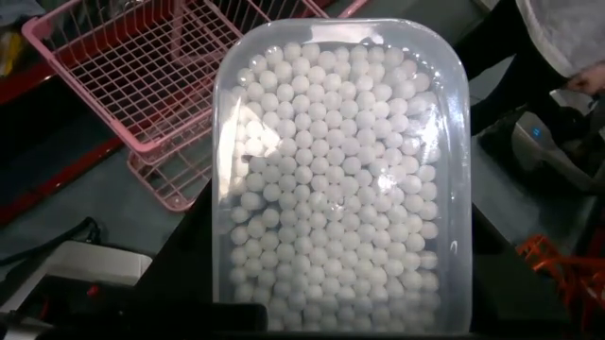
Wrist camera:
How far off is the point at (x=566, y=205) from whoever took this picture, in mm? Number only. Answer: 1782
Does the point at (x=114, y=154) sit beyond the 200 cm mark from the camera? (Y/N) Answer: N
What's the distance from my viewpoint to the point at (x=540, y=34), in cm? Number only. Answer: 91.8
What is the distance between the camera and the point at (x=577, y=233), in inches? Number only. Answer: 68.7
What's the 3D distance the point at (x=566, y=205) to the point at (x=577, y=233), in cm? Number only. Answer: 16.5
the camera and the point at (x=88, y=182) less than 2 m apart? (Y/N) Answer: Y
